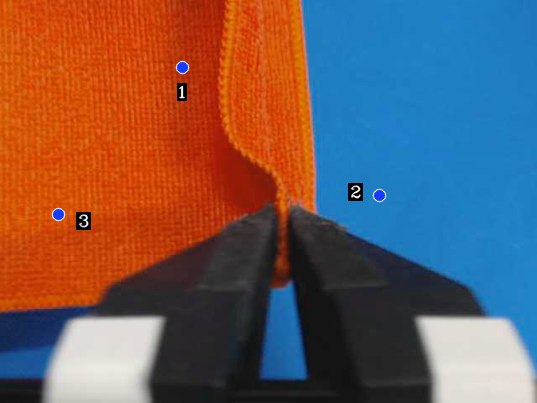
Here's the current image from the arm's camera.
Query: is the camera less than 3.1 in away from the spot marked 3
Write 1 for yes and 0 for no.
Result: 0
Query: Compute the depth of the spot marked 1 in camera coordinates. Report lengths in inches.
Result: 7.3 in.
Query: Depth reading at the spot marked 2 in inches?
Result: 7.8 in.
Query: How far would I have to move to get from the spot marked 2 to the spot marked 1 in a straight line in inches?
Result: 3.3 in.
